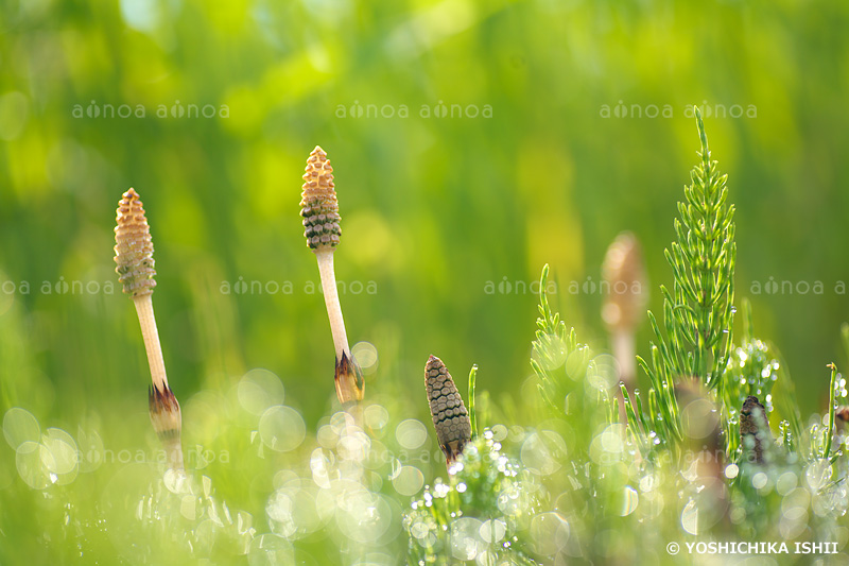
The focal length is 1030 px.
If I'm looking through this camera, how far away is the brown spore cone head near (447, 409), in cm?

about 23.8 cm

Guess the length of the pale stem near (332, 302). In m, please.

about 0.026 m

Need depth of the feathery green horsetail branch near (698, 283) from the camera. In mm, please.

about 253 mm

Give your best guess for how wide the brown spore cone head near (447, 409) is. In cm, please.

about 0.8 cm

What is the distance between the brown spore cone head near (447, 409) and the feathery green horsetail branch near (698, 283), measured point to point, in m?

about 0.070 m

